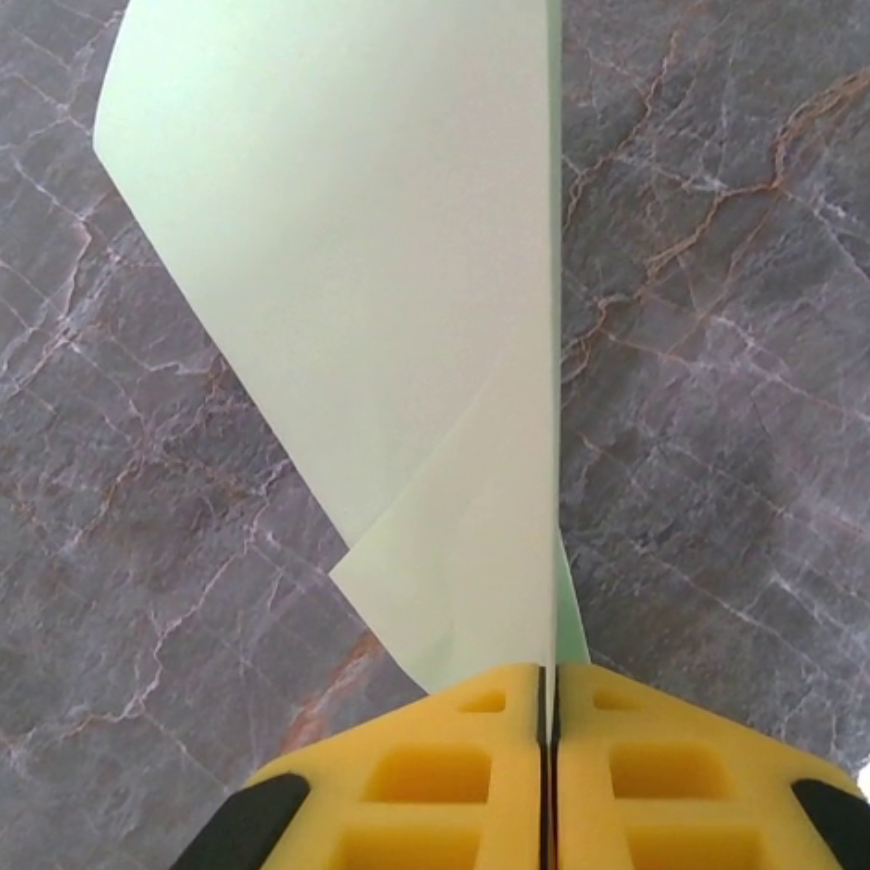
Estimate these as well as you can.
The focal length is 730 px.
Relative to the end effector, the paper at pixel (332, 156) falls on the left.
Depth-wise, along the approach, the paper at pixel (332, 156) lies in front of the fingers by 6.7 centimetres.
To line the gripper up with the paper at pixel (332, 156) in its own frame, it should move 3.9 centimetres left and 6.0 centimetres up.
